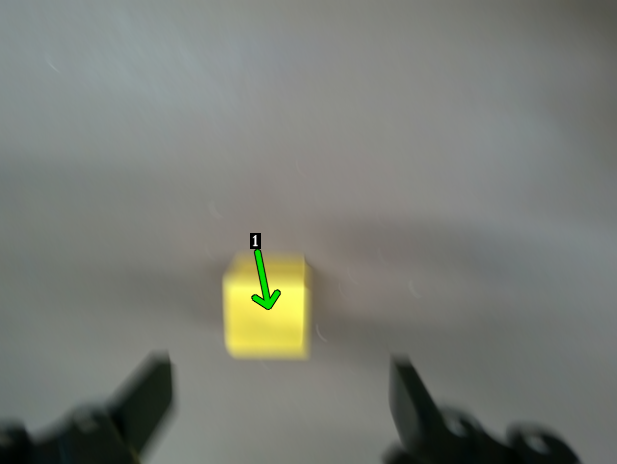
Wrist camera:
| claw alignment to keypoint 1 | left 1.5cm, then up 0.5cm |
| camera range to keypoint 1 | 23.5cm |
